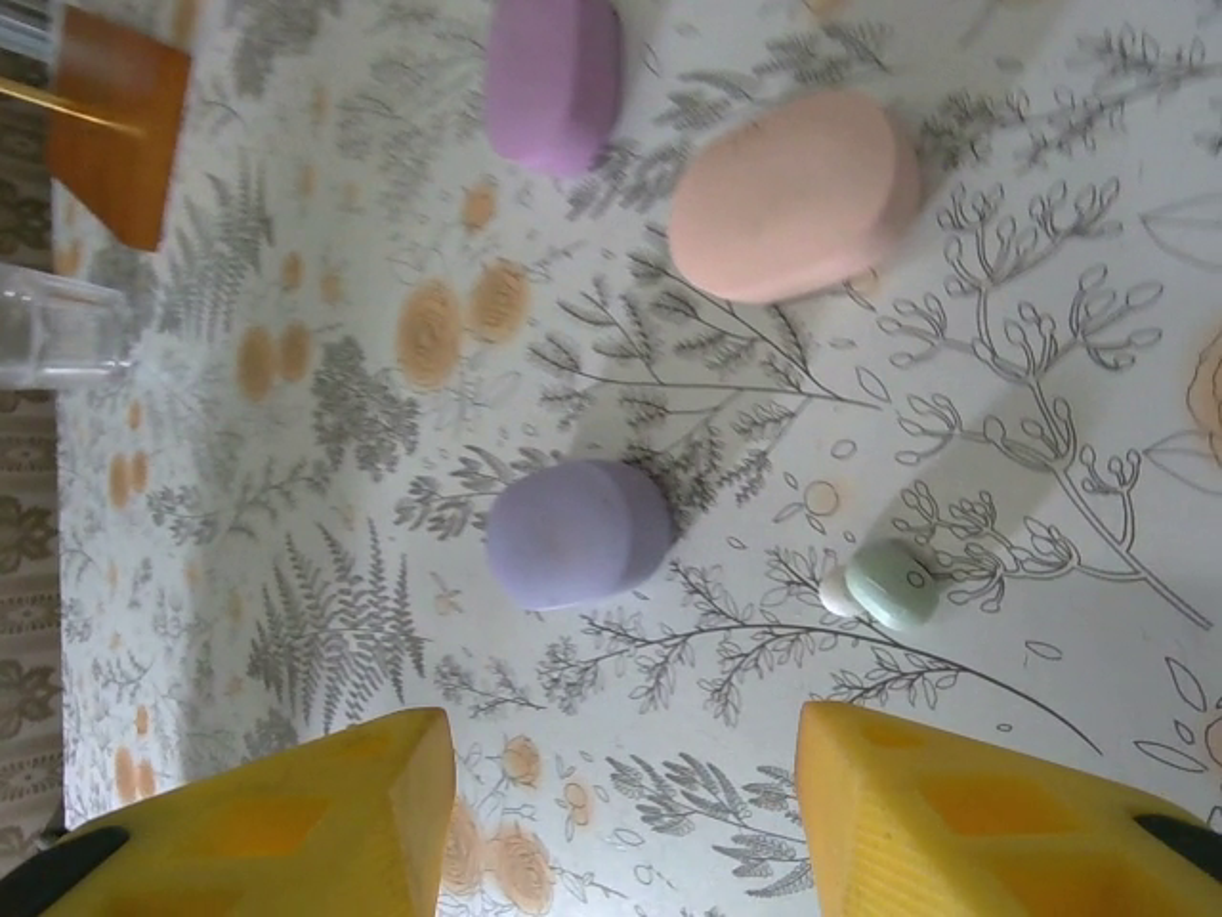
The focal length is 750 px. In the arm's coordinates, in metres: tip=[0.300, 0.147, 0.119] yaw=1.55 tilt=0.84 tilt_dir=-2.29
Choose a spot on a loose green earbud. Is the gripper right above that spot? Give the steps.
Loose green earbud: pixel (892, 583)
Where the gripper would land: (897, 634)
Error right in the image ≈ 0.000 m
Error up in the image ≈ 0.012 m
Image right, in the arm's axes = (cos(yaw), sin(yaw)) = (cos(1.55), sin(1.55)) = (0.021, 1.000)
Image up, in the arm's axes = (-sin(yaw), cos(yaw)) = (-1.000, 0.021)
Move = error right × image right + error up × image up = 0.000 × (0.021, 1.000) + 0.012 × (-1.000, 0.021) = (-0.012, 0.000) m
Target = tip + move = (0.300, 0.147) + (-0.012, 0.000) = (0.288, 0.147) m
Distance to move = √((-0.012)² + 0.000²) = 0.012 m
Lined up (within 0.02 m)? 0.012 < 0.02, so yes
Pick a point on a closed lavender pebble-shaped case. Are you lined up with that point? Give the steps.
Closed lavender pebble-shaped case: pixel (577, 537)
Where the gripper would land: (897, 634)
Error right in the image ≈ -0.081 m
Error up in the image ≈ 0.021 m
Image right, in the arm's axes = (cos(yaw), sin(yaw)) = (cos(1.55), sin(1.55)) = (0.021, 1.000)
Image up, in the arm's axes = (-sin(yaw), cos(yaw)) = (-1.000, 0.021)
Move = error right × image right + error up × image up = -0.081 × (0.021, 1.000) + 0.021 × (-1.000, 0.021) = (-0.023, -0.081) m
Target = tip + move = (0.300, 0.147) + (-0.023, -0.081) = (0.277, 0.066) m
Distance to move = √((-0.023)² + (-0.081)²) = 0.084 m
Lined up (within 0.02 m)? 0.084 ≥ 0.02, so no
